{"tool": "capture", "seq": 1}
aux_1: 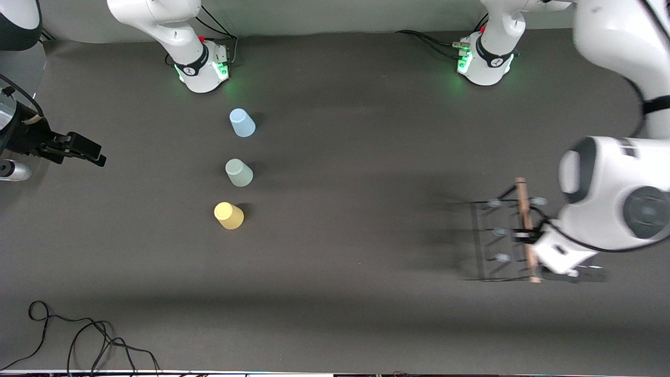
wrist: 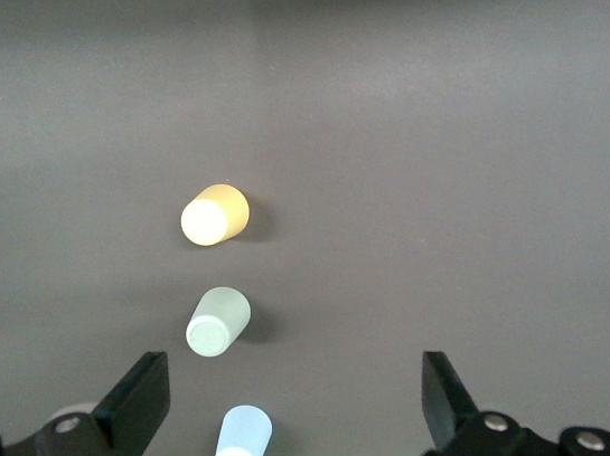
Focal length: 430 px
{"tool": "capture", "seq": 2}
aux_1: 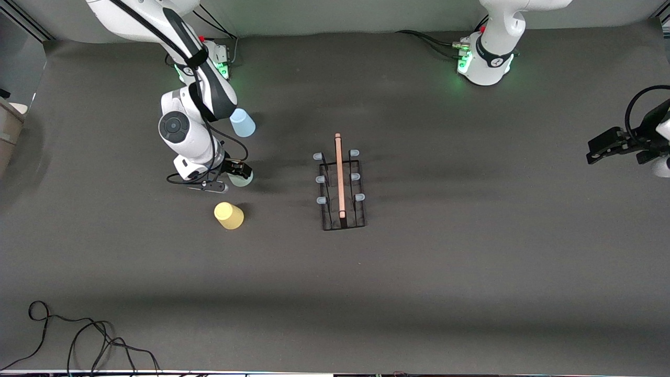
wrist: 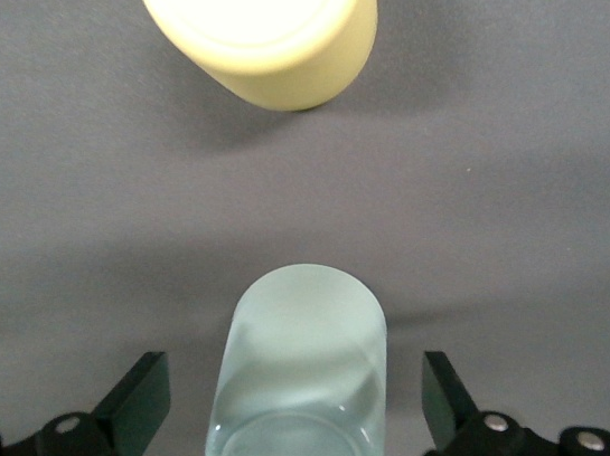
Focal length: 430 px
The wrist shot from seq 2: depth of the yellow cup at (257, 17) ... 102 mm
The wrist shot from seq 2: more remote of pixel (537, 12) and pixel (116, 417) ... pixel (537, 12)
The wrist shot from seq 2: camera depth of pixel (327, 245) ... 205 mm
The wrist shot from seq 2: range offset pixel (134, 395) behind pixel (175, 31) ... 22 mm
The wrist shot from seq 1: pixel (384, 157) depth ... 573 mm
